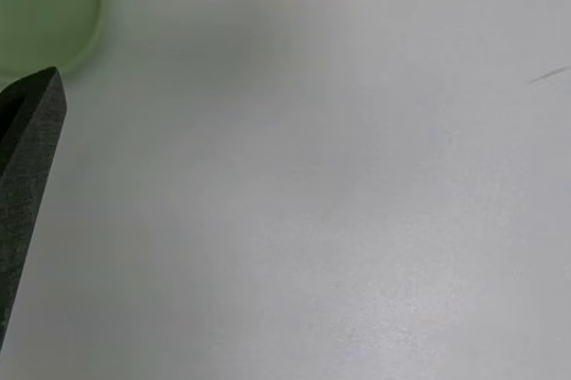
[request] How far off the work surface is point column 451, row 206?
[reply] ~0 millimeters
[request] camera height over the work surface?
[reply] ~301 millimeters
